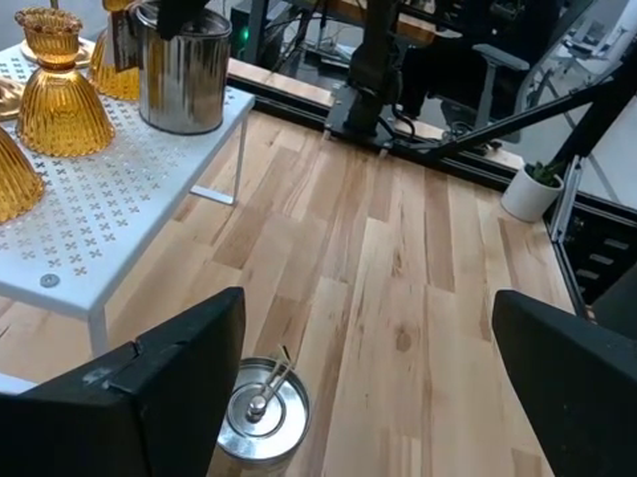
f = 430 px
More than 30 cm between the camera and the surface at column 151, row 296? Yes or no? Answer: Yes
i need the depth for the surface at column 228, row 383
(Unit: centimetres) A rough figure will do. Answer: The depth is 10 cm.
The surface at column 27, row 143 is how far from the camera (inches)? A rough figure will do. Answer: The surface at column 27, row 143 sits about 13 in away.
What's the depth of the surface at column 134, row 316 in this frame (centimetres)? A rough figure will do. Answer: It's roughly 43 cm from the lens.
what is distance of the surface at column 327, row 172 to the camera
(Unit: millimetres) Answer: That's 695 mm.
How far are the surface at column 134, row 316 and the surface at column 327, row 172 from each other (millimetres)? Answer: Estimated: 379 mm.
